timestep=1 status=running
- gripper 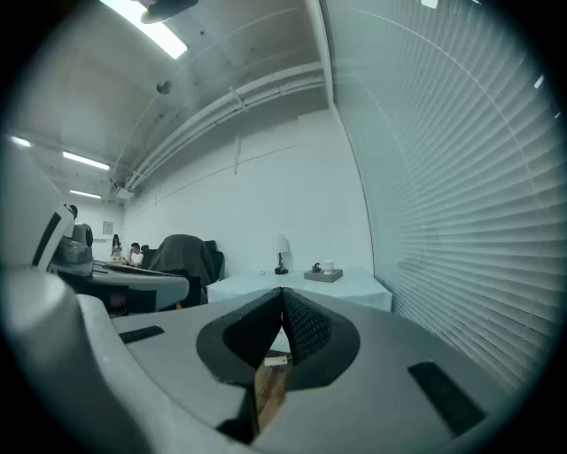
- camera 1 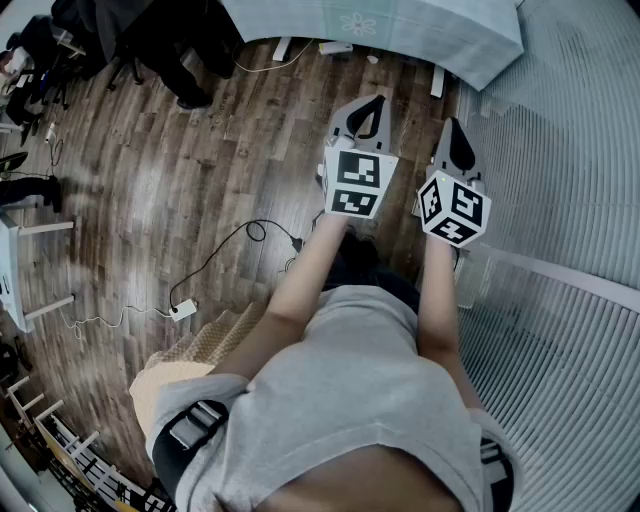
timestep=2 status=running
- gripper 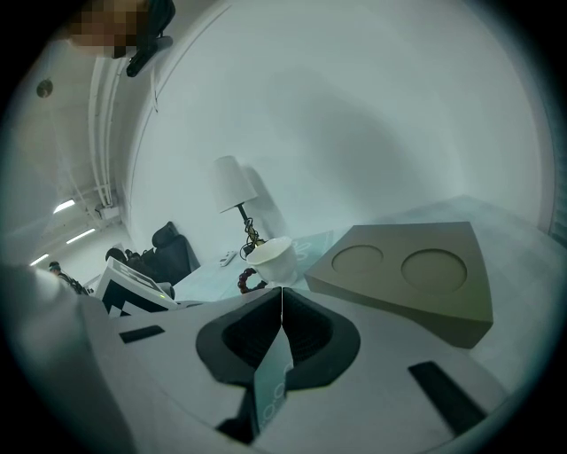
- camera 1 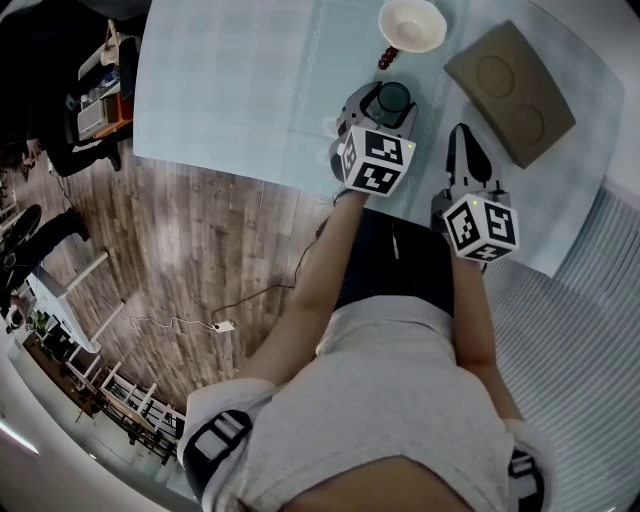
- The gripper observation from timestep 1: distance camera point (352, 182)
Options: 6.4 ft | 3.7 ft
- 3.7 ft
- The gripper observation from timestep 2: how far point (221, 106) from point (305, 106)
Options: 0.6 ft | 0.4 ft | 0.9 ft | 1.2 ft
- 1.2 ft
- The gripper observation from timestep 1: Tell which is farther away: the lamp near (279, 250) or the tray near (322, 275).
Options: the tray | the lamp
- the lamp
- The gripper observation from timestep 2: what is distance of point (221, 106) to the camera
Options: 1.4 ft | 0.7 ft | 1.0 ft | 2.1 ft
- 1.4 ft
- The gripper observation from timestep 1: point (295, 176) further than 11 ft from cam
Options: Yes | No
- No
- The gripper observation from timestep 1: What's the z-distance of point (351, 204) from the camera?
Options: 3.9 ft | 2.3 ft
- 3.9 ft
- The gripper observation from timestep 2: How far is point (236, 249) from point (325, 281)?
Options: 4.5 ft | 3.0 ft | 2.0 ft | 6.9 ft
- 2.0 ft
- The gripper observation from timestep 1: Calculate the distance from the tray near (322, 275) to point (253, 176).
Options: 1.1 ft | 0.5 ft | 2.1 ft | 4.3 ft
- 4.3 ft
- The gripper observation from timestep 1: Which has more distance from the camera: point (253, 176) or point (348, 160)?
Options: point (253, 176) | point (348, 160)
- point (253, 176)
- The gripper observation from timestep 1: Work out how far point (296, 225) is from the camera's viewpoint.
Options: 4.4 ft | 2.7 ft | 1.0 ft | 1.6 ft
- 4.4 ft
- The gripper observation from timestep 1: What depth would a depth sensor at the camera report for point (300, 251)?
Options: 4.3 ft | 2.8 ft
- 4.3 ft
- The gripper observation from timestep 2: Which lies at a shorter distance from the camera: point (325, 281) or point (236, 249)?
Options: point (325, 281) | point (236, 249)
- point (325, 281)
